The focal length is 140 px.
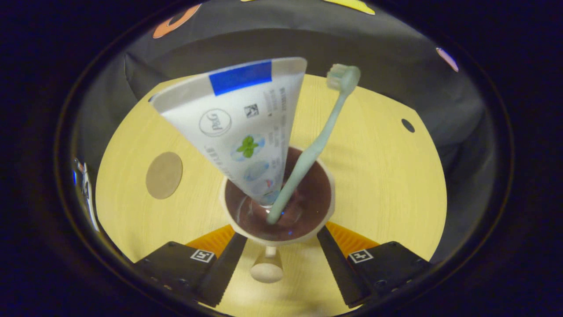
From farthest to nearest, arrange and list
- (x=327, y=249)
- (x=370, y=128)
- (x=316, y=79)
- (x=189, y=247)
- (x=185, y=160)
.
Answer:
(x=316, y=79) → (x=370, y=128) → (x=185, y=160) → (x=327, y=249) → (x=189, y=247)

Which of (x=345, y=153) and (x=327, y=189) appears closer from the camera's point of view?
(x=327, y=189)

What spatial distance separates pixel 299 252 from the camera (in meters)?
0.152

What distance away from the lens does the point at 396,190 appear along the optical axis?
7.50 inches

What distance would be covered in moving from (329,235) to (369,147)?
0.663 feet

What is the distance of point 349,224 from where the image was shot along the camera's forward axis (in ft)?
0.554

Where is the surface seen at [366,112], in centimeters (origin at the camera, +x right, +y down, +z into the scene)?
(19.4, -13.3, 26.8)

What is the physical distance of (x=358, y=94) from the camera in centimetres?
29.8

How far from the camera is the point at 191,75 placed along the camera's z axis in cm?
32.3

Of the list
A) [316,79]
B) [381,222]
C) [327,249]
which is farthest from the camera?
[316,79]

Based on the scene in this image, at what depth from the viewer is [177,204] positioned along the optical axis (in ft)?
0.546

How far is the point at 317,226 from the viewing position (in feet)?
0.260

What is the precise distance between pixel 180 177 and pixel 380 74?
54.6 cm

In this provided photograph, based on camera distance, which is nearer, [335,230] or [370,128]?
[335,230]

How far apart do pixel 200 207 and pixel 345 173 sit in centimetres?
22.5

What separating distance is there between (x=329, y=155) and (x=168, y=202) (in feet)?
0.929

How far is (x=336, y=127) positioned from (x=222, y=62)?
394 mm

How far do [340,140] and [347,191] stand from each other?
0.100 meters

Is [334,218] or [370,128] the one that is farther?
[370,128]

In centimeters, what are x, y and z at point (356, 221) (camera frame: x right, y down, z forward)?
(10.9, 9.9, 17.1)

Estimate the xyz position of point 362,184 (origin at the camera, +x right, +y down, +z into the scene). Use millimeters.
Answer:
(126, 40, 196)

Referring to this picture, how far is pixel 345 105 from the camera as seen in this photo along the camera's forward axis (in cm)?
27.1

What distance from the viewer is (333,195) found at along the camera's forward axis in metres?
0.085
